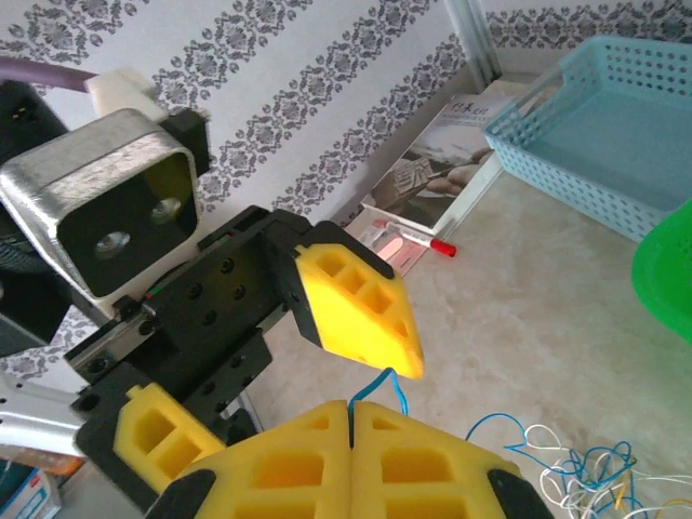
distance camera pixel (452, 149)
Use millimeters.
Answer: Pixel (452, 149) sits about 674 mm away.
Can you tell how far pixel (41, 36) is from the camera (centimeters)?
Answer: It's 51.8 cm away.
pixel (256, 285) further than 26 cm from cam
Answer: No
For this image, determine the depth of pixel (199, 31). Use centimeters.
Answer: 59.5 cm.
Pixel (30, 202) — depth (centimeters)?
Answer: Estimated at 9.8 cm.
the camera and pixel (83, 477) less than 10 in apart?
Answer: No
